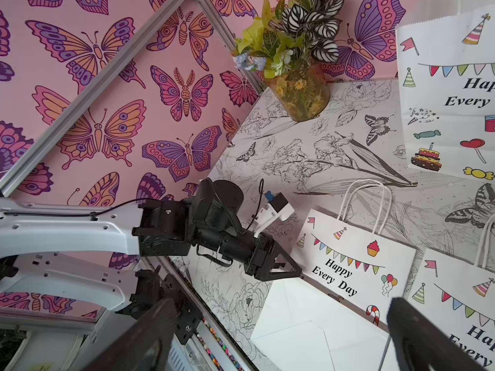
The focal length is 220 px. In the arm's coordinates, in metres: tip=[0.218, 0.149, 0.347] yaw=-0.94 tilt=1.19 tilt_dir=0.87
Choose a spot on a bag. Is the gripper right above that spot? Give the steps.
Bag: pixel (361, 264)
Where the gripper would land: (395, 354)
Gap right in the picture ≈ -0.020 m
Gap up in the picture ≈ 0.125 m
Picture right, in the arm's axes = (cos(yaw), sin(yaw)) = (cos(-0.94), sin(-0.94)) = (0.590, -0.808)
Picture up, in the arm's axes = (-sin(yaw), cos(yaw)) = (0.808, 0.590)
Move = gap right · picture right + gap up · picture up = -0.020 · (0.590, -0.808) + 0.125 · (0.808, 0.590) = (0.089, 0.090) m
New position = tip + move = (0.218, 0.149) + (0.089, 0.090) = (0.307, 0.239) m
Distance to move = √(0.089² + 0.090²) = 0.127 m
Lined up (within 0.02 m)? 0.127 ≥ 0.02, so no
